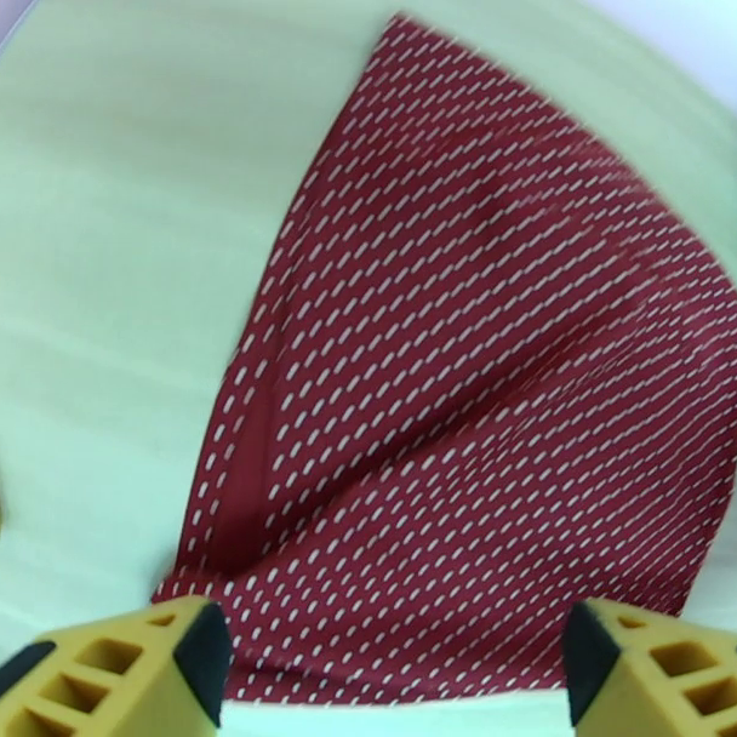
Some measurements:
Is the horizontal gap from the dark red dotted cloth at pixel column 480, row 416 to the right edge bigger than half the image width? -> no
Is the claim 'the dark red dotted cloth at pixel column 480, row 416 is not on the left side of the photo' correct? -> yes
